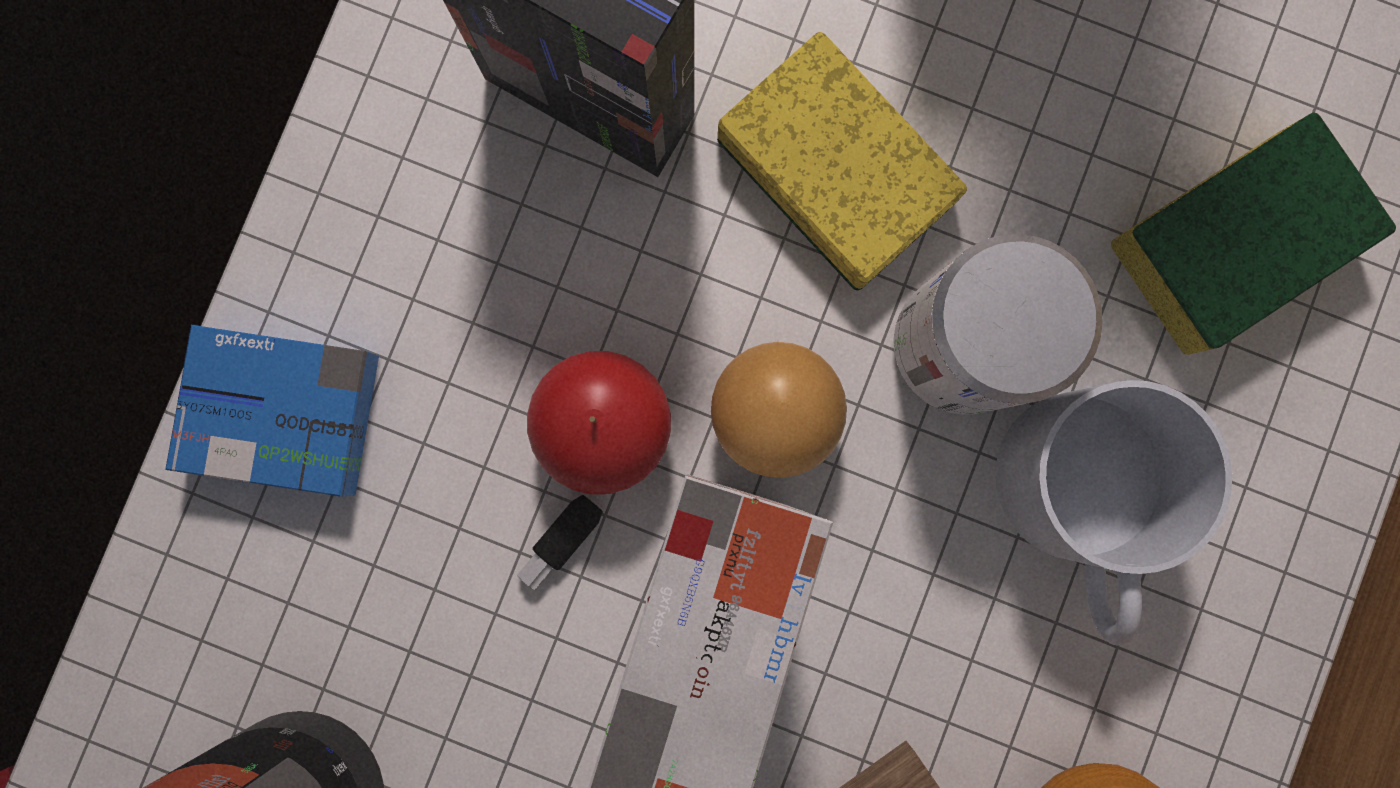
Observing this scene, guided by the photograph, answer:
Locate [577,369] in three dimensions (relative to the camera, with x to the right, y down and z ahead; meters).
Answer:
(-0.058, -0.012, 0.572)

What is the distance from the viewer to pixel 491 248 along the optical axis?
63.2 cm

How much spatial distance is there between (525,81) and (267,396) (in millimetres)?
201

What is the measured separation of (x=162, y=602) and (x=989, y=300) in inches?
17.24

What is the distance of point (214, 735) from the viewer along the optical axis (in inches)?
24.21

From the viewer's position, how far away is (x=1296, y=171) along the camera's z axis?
597 millimetres

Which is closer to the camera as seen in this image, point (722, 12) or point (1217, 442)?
point (1217, 442)

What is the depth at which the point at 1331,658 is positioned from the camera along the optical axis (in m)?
0.62

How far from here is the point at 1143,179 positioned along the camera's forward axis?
636 mm

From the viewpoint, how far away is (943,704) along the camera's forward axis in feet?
2.03

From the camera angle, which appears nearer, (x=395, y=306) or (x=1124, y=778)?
(x=1124, y=778)

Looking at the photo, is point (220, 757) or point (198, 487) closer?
point (220, 757)

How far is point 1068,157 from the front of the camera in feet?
2.09

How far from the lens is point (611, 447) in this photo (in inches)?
22.14

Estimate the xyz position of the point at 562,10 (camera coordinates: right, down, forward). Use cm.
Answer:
(-5.3, -14.7, 46.2)

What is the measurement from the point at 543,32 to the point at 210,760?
335 mm

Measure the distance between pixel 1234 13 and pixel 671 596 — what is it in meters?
0.46
